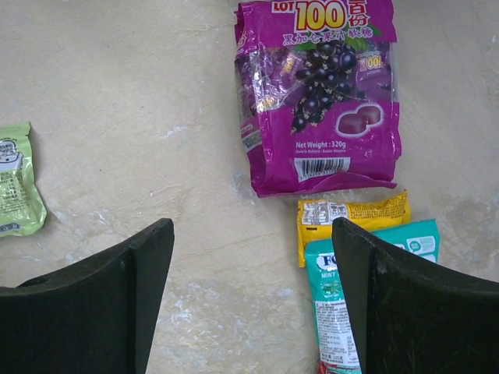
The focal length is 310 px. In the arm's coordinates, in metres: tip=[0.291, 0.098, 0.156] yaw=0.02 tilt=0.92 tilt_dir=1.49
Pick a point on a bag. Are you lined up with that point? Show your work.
Bag: pixel (316, 72)
Spot straight below the gripper: (233, 210)
Offset right in the picture ~ 0.059 m
Offset up in the picture ~ 0.110 m
Picture right, in the arm's axes = (cos(yaw), sin(yaw)) = (cos(0.02), sin(0.02)) = (1.000, 0.020)
Picture up, in the arm's axes = (-sin(yaw), cos(yaw)) = (-0.020, 1.000)
Move = offset right * picture right + offset up * picture up = 0.059 * (1.000, 0.020) + 0.110 * (-0.020, 1.000) = (0.057, 0.111) m
Target = tip + move = (0.291, 0.098) + (0.057, 0.111) = (0.348, 0.209) m
Length of the move = sqrt(0.057**2 + 0.111**2) = 0.125 m
Lined up (within 0.02 m)? 0.125 >= 0.02, so no
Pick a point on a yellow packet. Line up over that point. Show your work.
Yellow packet: pixel (316, 216)
Spot straight below the gripper: (233, 210)
Offset right in the picture ~ 0.073 m
Offset up in the picture ~ -0.004 m
Picture right, in the arm's axes = (cos(yaw), sin(yaw)) = (cos(0.02), sin(0.02)) = (1.000, 0.020)
Picture up, in the arm's axes = (-sin(yaw), cos(yaw)) = (-0.020, 1.000)
Move = offset right * picture right + offset up * picture up = 0.073 * (1.000, 0.020) + (-0.004) * (-0.020, 1.000) = (0.073, -0.003) m
Target = tip + move = (0.291, 0.098) + (0.073, -0.003) = (0.364, 0.095) m
Length of the move = sqrt(0.073**2 + (-0.003)**2) = 0.073 m
Lined up before the move (within 0.02 m)? 0.073 >= 0.02, so no
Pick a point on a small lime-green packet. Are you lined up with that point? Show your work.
Small lime-green packet: pixel (23, 212)
Spot straight below the gripper: (233, 210)
Offset right in the picture ~ -0.181 m
Offset up in the picture ~ 0.000 m
Picture right, in the arm's axes = (cos(yaw), sin(yaw)) = (cos(0.02), sin(0.02)) = (1.000, 0.020)
Picture up, in the arm's axes = (-sin(yaw), cos(yaw)) = (-0.020, 1.000)
Move = offset right * picture right + offset up * picture up = -0.181 * (1.000, 0.020) + 0.000 * (-0.020, 1.000) = (-0.181, -0.004) m
Target = tip + move = (0.291, 0.098) + (-0.181, -0.004) = (0.110, 0.094) m
Length of the move = sqrt((-0.181)**2 + (-0.004)**2) = 0.181 m
Lined up (within 0.02 m)? 0.181 >= 0.02, so no
